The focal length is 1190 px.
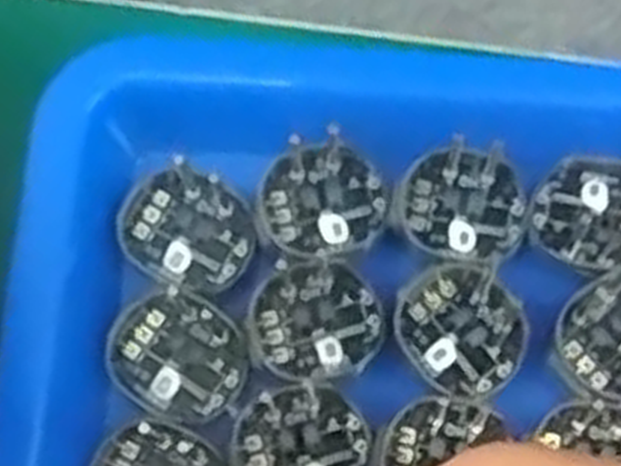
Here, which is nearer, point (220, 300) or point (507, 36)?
point (220, 300)

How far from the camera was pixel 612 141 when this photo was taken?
0.828 feet

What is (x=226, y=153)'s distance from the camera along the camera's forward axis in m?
0.256

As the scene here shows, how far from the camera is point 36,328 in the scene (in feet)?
0.772

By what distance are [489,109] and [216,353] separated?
79 mm

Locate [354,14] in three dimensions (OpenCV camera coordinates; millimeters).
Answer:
(15, -74, 407)

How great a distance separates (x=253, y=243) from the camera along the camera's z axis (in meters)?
0.251

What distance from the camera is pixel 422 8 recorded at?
406 mm

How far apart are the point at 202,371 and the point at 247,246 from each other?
0.092 ft

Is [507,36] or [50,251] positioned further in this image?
[507,36]

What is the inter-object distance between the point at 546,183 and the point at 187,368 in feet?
0.279

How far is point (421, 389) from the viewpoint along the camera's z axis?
0.239m

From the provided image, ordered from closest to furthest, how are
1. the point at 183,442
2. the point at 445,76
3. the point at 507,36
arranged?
the point at 183,442, the point at 445,76, the point at 507,36

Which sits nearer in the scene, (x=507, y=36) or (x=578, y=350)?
(x=578, y=350)

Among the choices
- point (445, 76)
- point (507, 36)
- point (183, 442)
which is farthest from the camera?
point (507, 36)

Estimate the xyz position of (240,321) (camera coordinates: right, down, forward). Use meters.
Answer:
(-0.014, 0.018, 0.246)

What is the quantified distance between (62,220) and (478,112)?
0.091 metres

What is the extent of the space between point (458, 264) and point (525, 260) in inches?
0.55

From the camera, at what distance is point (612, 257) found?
9.62 inches

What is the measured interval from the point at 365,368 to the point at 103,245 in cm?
6.0

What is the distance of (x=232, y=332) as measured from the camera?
0.245 metres

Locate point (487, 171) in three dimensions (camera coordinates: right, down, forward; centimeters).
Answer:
(3.8, -1.3, 25.3)

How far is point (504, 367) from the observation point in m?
0.239
